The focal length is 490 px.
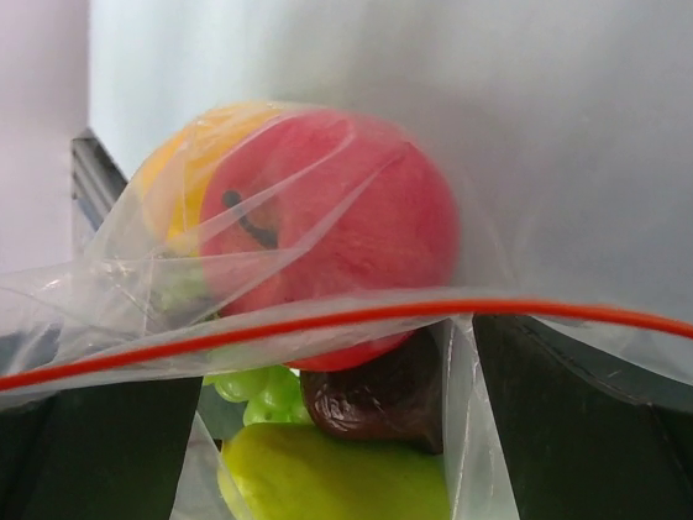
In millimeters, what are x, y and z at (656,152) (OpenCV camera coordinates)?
(79, -28, 121)

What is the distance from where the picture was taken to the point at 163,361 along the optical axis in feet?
0.365

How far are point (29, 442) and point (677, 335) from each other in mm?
140

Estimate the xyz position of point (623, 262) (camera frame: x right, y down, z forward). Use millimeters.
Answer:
(76, 1, 132)

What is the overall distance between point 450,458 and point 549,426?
0.269 feet

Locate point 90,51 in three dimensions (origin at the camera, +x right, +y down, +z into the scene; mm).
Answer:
(-260, -213, 481)

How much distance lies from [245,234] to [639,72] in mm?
114

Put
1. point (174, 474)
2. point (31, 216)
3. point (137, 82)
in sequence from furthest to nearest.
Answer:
point (31, 216)
point (137, 82)
point (174, 474)

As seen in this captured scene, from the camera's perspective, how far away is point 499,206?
6.18 inches

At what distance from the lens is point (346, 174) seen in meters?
0.140

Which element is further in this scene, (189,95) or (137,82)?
(137,82)

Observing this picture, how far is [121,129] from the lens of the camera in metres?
0.428

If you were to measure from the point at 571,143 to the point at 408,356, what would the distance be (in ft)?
0.272

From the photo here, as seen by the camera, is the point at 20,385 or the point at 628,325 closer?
the point at 20,385

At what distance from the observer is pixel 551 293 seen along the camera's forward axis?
148mm

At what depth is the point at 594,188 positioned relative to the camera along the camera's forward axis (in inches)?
5.26

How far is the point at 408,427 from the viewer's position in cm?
15.8

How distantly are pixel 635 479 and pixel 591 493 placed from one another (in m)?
0.015

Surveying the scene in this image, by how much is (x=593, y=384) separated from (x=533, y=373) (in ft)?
0.082

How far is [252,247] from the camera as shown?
0.457 feet

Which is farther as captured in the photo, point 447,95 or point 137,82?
point 137,82

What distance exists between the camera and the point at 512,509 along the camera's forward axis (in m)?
0.165

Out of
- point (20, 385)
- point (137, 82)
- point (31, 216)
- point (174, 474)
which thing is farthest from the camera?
point (31, 216)
